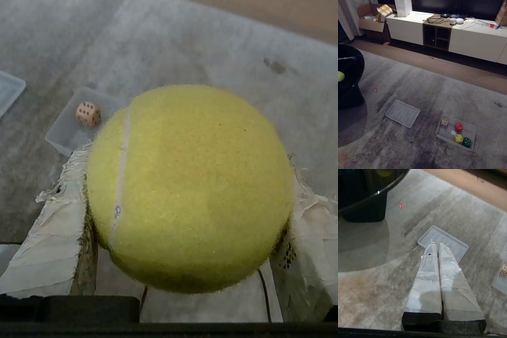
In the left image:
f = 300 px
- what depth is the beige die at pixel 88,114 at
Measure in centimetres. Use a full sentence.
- From the viewpoint of this photo, the beige die at pixel 88,114 is 78.0 centimetres away.
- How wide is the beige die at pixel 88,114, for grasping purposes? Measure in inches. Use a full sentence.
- The real width of the beige die at pixel 88,114 is roughly 2.5 inches.
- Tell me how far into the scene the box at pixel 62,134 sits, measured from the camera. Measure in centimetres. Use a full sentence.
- The box at pixel 62,134 is at a depth of 81.6 centimetres.
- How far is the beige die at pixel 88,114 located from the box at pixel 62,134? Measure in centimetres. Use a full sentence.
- The segment joining the beige die at pixel 88,114 and the box at pixel 62,134 has a length of 9.8 centimetres.
